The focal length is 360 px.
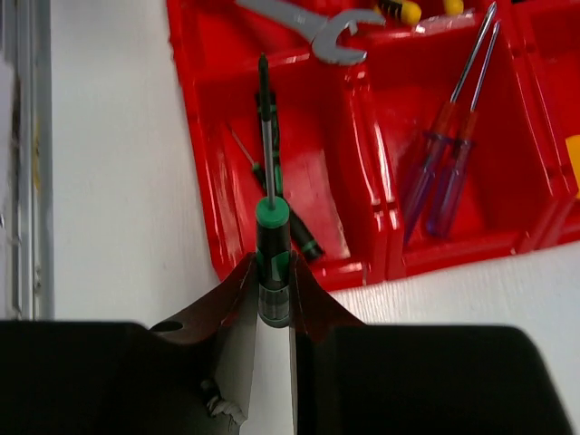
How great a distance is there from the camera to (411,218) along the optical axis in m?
0.28

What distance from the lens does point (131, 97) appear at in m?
0.34

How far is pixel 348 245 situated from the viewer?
307 millimetres

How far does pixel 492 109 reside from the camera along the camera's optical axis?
0.893 feet

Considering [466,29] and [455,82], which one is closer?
[466,29]

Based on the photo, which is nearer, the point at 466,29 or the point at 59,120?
the point at 466,29

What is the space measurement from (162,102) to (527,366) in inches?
14.19

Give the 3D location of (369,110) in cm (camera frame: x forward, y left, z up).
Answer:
(24.5, -5.5, 7.8)

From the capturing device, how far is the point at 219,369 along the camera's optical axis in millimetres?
62

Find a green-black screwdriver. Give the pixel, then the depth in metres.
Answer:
(273, 240), 0.127 metres

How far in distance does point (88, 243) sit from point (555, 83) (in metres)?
0.45

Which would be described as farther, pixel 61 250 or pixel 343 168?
pixel 61 250

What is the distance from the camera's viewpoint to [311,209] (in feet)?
1.03

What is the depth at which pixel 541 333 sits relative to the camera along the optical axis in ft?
0.99

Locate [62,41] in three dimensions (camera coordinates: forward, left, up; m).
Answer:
(0.348, 0.226, 0.180)

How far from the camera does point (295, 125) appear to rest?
323 mm

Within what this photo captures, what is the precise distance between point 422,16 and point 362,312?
0.24 meters

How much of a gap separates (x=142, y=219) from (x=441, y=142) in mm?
262
